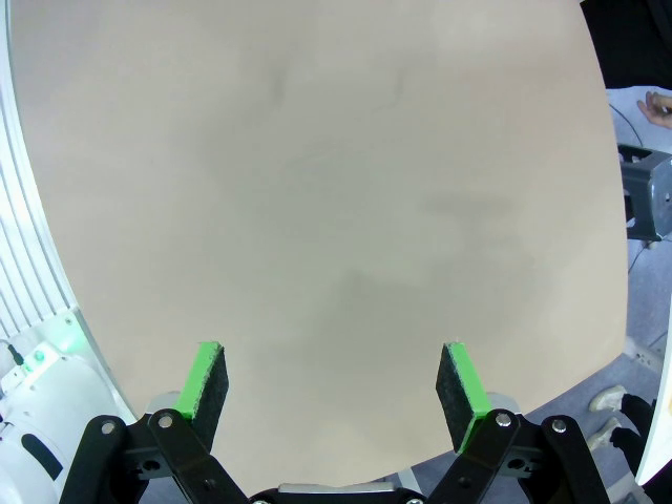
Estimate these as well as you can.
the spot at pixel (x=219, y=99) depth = 27.6cm.
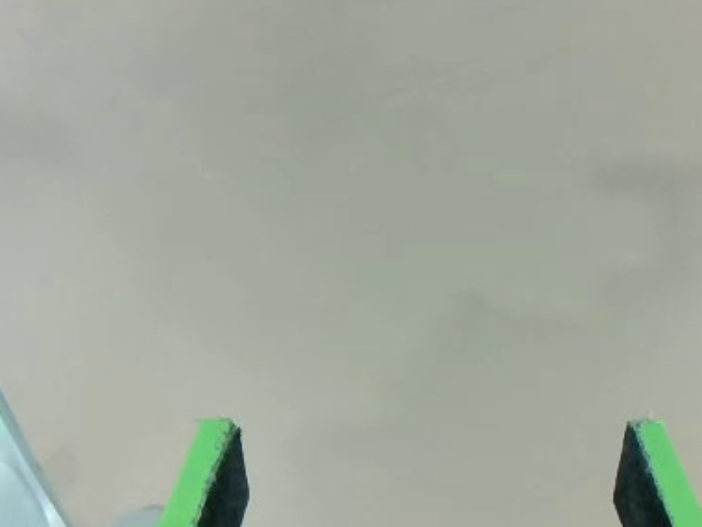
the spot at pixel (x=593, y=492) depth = 34.6cm.
